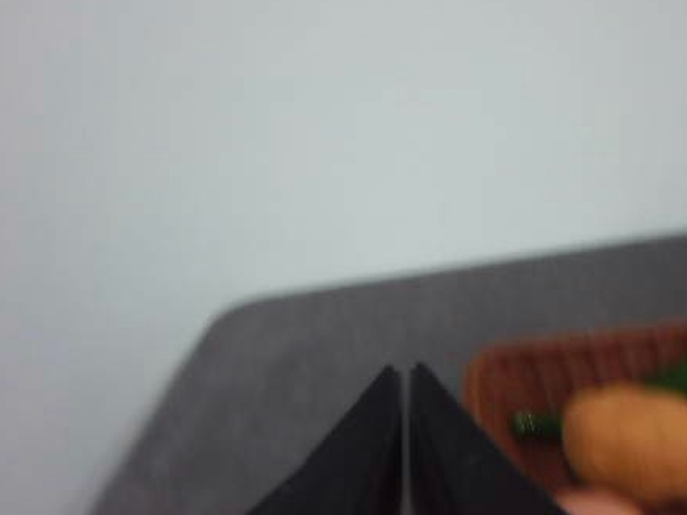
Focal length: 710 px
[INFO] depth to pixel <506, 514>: 8 cm
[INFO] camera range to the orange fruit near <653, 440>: 37 cm
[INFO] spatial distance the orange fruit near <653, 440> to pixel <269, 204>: 48 cm
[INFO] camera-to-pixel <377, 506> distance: 9 cm
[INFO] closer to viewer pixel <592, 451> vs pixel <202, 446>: pixel <592, 451>
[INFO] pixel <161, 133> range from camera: 73 cm
